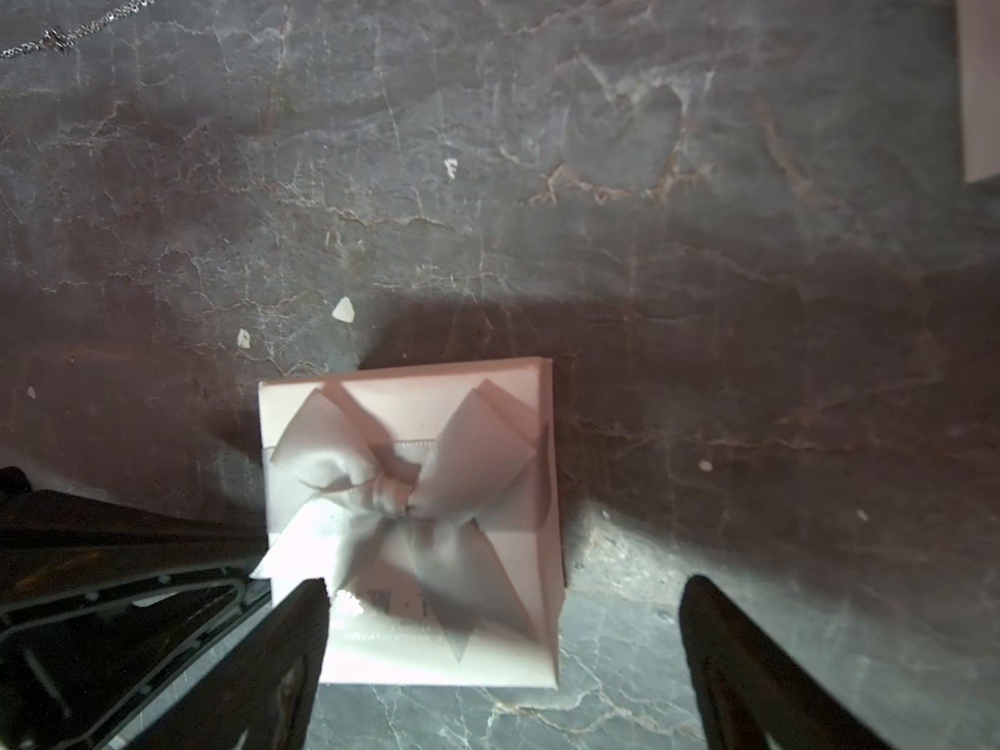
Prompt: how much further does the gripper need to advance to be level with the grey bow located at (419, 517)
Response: 1.3 centimeters.

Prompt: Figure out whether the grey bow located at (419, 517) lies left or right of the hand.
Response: Left.

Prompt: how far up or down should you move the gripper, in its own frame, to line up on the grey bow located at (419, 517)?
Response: 1.2 centimeters up.

